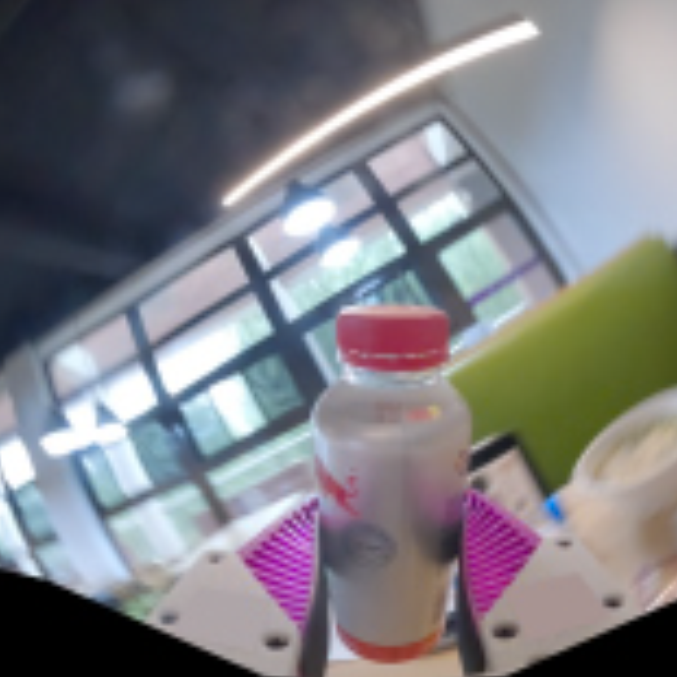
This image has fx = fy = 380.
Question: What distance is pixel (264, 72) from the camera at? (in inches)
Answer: 80.9

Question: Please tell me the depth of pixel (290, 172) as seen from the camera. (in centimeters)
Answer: 319.1

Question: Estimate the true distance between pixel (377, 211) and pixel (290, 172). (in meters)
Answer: 0.872

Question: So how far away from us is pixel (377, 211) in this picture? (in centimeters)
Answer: 319.4

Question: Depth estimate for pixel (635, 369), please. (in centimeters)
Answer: 94.3

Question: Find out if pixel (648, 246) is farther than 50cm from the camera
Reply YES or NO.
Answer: YES.

